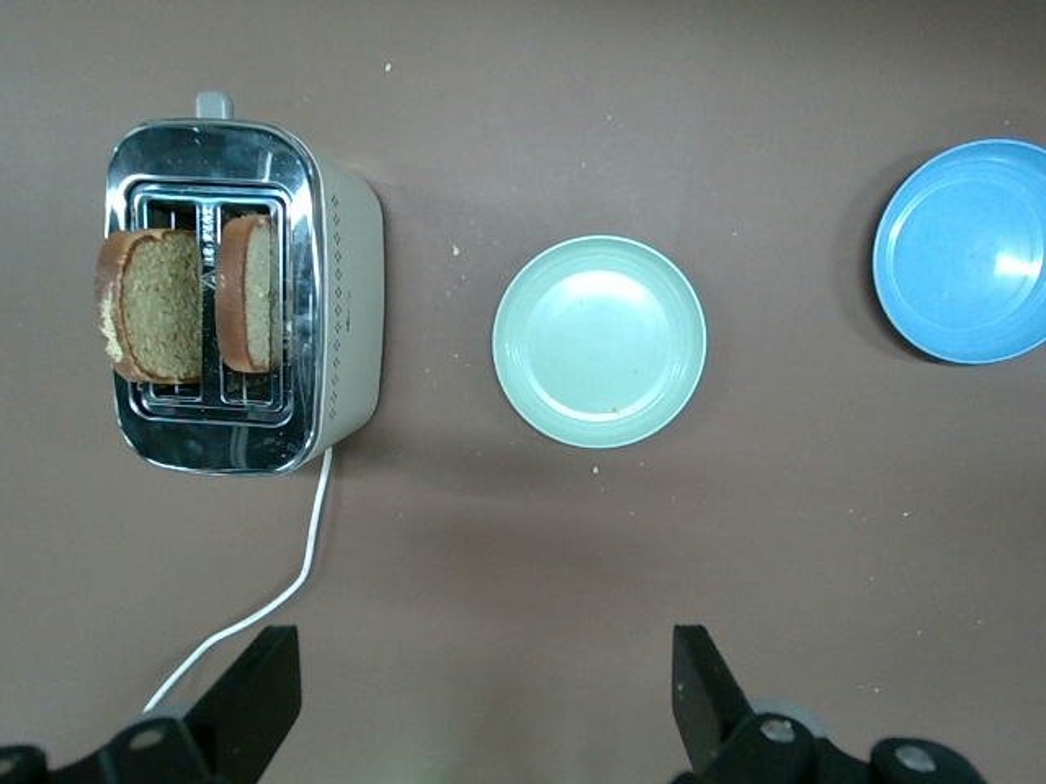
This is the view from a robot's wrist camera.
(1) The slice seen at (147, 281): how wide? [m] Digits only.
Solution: 0.066
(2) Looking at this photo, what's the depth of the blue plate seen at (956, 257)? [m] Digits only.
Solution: 0.584
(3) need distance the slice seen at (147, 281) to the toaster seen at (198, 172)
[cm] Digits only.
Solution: 8.1
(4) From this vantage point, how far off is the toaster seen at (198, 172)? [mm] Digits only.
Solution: 423
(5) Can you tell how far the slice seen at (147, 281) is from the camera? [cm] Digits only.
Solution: 41.4
